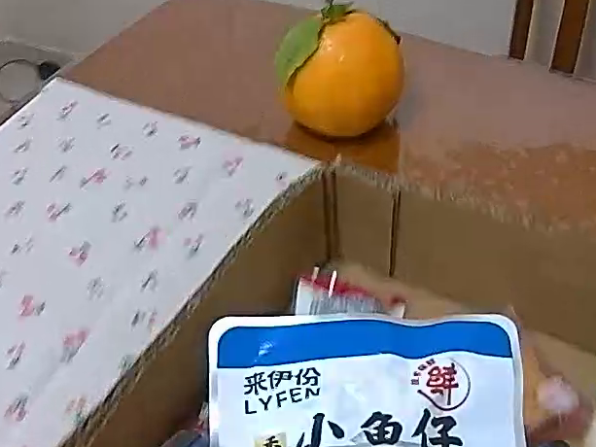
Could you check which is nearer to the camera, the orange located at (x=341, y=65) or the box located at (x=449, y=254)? the box
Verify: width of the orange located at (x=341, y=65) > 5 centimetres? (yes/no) yes
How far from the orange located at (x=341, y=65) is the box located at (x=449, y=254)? 15.3 centimetres
